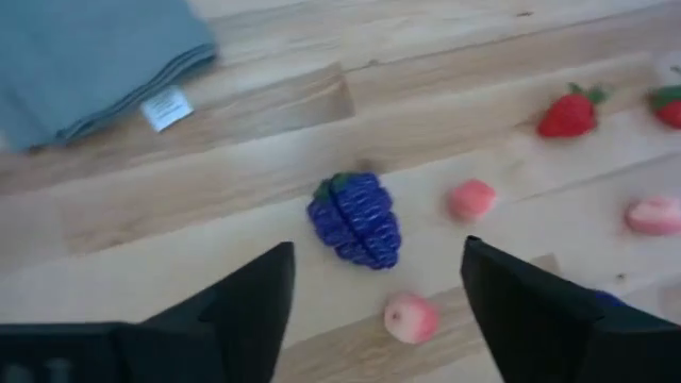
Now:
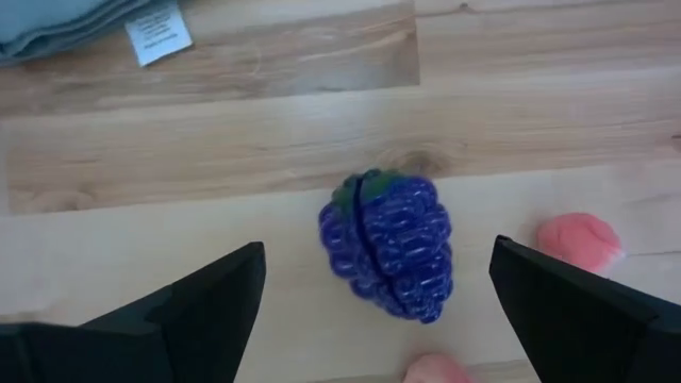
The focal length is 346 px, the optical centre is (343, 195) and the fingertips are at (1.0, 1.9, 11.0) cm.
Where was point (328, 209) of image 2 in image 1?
[312, 203]
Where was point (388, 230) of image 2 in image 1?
[354, 206]
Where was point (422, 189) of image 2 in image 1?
[371, 179]
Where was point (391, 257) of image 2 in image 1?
[360, 223]
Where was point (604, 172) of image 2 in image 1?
[483, 153]
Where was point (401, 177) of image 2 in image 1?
[356, 173]
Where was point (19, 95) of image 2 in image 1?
[65, 166]
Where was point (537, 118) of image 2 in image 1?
[435, 125]
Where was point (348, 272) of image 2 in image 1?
[334, 240]
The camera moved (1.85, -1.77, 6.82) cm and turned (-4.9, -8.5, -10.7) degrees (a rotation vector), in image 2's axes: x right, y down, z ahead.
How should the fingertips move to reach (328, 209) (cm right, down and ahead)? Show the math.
Same point in image 1: (312, 203)
Lens distortion: small
With the camera's turn undone = (312, 203) rotated by (4.9, 8.5, 10.7) degrees = (365, 172)
Shift in x = 365 - 328 = 37 px
Pixels from centre = 365 - 343 = 22 px
Depth = (focal length · move right - pixels from centre · move ahead) / shift = (346 · 1.85 - 22 · 6.82) / 37 = (640.1 - 150.04) / 37 = 490.06 / 37 = 13.2 cm
Right of the camera = (x - centre x) · depth / focal length = (328 - 343) · 13.2 / 346 = -0.6 cm
Down from the camera = (y - centre y) · depth / focal length = (209 - 195) · 13.2 / 346 = 0.5 cm
From the fingertips = (right, down, depth) - fingertips = (-0.6, 0.5, 13.2) - (1.0, 1.9, 11.0) = (-1.6, -1.4, 2.2) cm
Between the fingers? no
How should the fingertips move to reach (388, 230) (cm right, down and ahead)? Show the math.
Same point in image 1: (354, 206)
Lens distortion: small
With the camera's turn undone = (354, 206) rotated by (4.9, 8.5, 10.7) degrees = (406, 183)
Shift in y = 183 - 230 = -47 px
Pixels from centre = 183 - 195 = -12 px
Depth = (focal length · move down - pixels from centre · move ahead) / shift = (346 · (-1.77) - (-12) · 6.82) / (-47) = (-612.42 - (-81.84)) / (-47) = -530.58 / (-47) = 11.3 cm
Right of the camera = (x - centre x) · depth / focal length = (388 - 343) · 11.3 / 346 = 1.5 cm
Down from the camera = (y - centre y) · depth / focal length = (230 - 195) · 11.3 / 346 = 1.1 cm
From the fingertips = (right, down, depth) - fingertips = (1.5, 1.1, 11.3) - (1.0, 1.9, 11.0) = (0.5, -0.8, 0.3) cm
Between the fingers? maybe
